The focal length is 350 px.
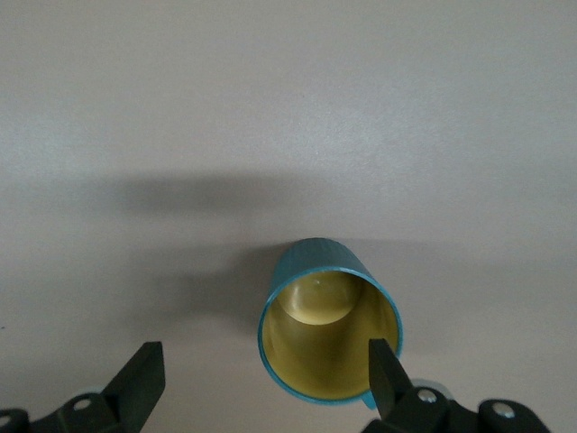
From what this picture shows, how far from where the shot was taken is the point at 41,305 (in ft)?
0.929

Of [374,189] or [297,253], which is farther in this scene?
[374,189]

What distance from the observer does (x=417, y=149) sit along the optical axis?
0.859ft

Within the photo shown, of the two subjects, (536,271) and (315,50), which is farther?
(536,271)

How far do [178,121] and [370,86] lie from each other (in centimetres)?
14.4

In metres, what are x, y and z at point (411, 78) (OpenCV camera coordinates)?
(0.088, -0.101, 0.253)

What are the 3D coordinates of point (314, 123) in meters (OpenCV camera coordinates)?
(0.017, -0.070, 0.259)

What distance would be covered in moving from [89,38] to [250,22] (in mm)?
116

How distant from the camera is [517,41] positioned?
9.80 inches

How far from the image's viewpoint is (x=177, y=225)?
0.272 metres

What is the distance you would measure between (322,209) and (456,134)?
0.115m

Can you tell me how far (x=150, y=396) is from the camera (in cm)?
13.4

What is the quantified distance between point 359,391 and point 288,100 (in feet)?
0.653

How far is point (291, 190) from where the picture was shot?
0.267 meters

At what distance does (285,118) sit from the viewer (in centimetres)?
25.8

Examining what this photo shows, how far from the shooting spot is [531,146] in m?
0.262

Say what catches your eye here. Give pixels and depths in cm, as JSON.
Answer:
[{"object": "cup", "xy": [329, 320], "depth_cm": 28.4}]
